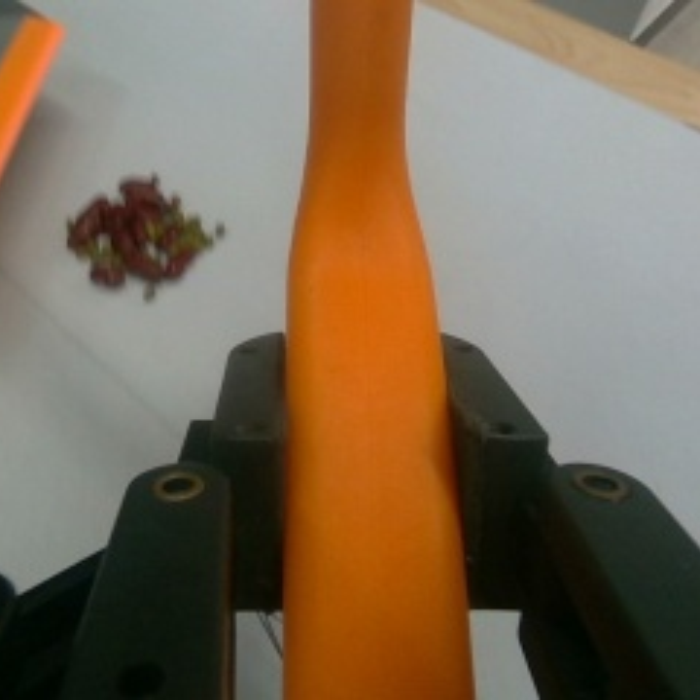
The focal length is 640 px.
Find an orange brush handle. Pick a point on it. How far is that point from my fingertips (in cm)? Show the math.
Where the fingertips would meet: at (343, 398), depth: about 11.2 cm
Orange brush handle: at (377, 631), depth: about 7.1 cm
Forward = object depth - fingertip depth = 7.1 - 11.2 = -4.1 cm
Right of the fingertips: about 0.1 cm
Down from the fingertips: about 2.3 cm
Total distance = sqrt(forward^2 + right^2 + down^2) = sqrt((-4.1)^2 + 0.1^2 + 2.3^2) = 4.7 cm
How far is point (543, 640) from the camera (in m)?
0.073
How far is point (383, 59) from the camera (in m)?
0.102
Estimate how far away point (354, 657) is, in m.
0.070
